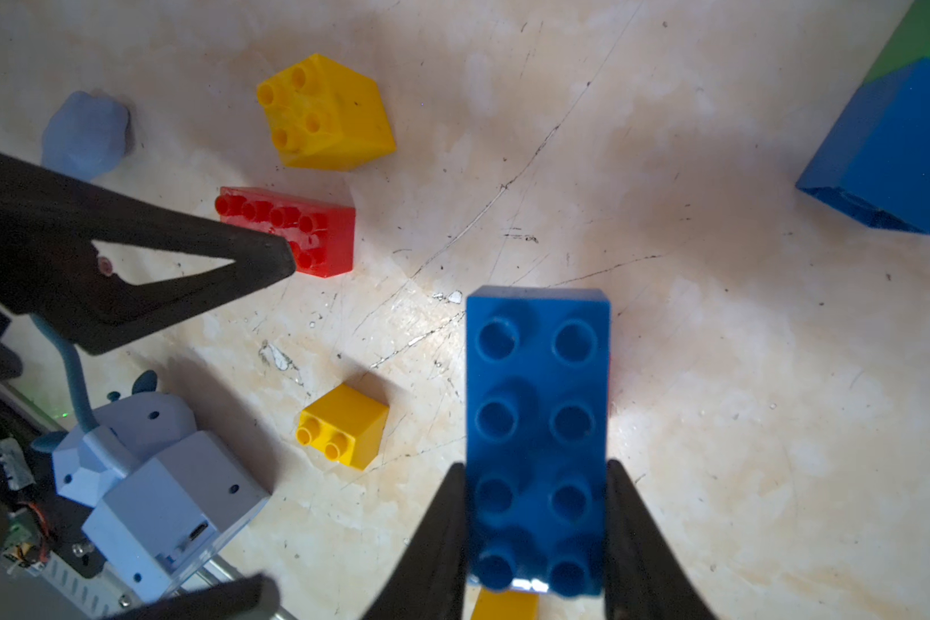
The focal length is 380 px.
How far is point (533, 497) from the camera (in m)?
0.083
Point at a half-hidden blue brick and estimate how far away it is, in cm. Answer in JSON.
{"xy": [536, 333], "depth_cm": 8.2}
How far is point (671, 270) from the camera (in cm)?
16.5
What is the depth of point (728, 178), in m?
0.154
